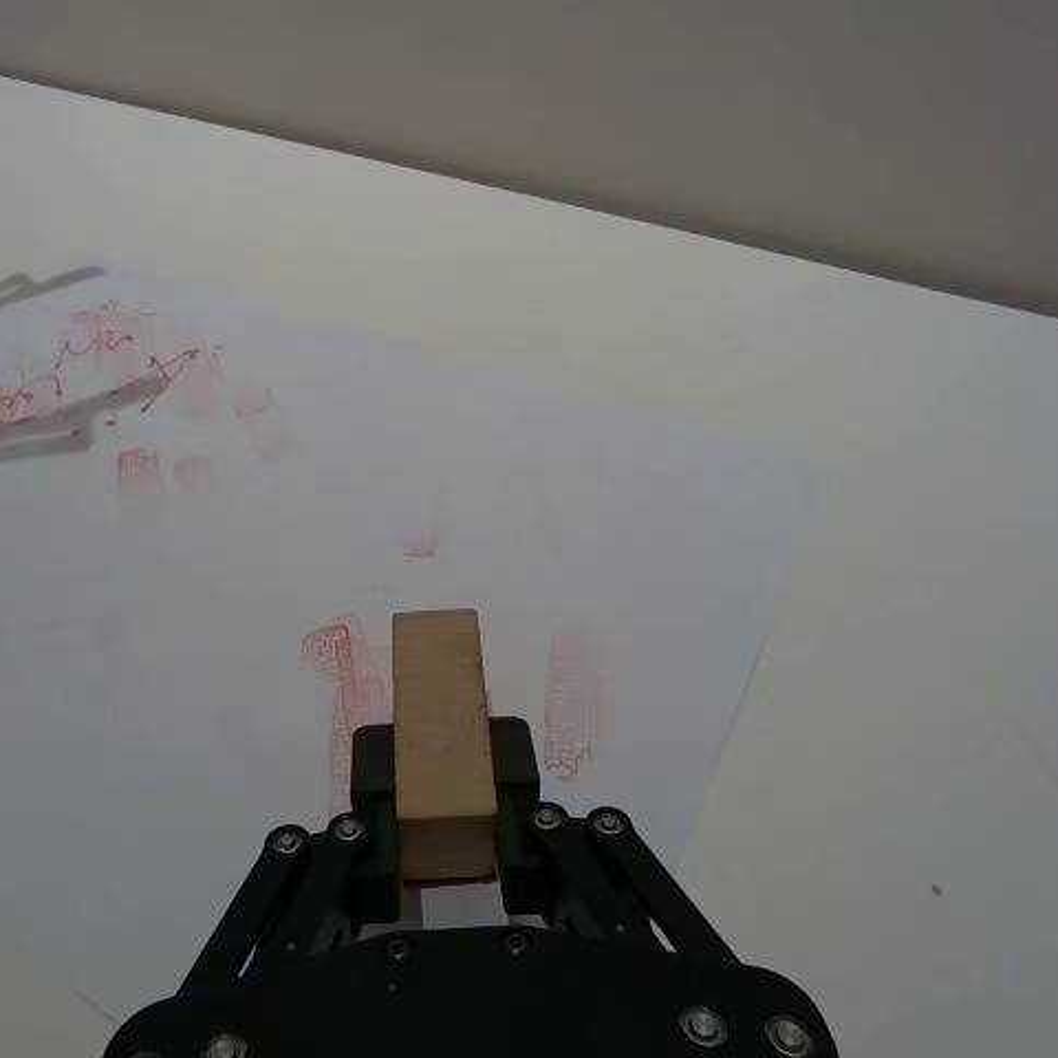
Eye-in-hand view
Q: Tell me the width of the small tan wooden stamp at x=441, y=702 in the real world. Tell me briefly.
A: Best guess: 1.8 cm.
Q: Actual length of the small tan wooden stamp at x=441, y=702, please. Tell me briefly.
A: About 5.2 cm, I think.
